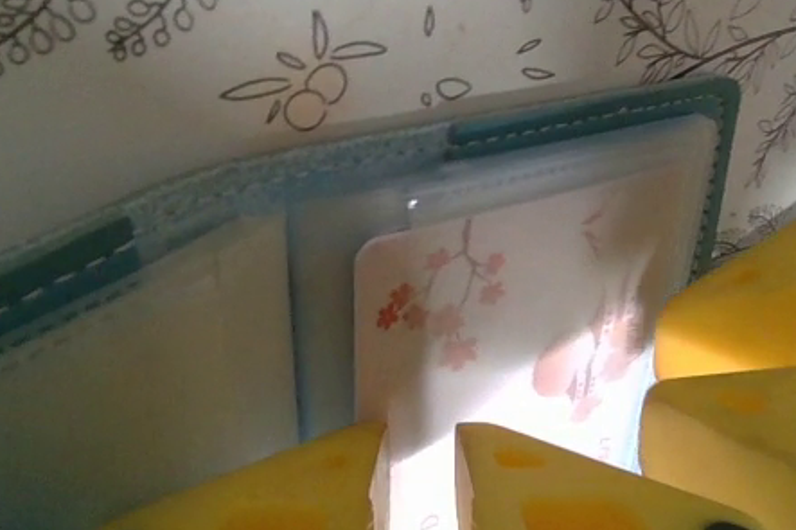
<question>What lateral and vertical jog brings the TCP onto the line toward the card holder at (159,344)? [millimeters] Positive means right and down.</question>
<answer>(-28, -27)</answer>
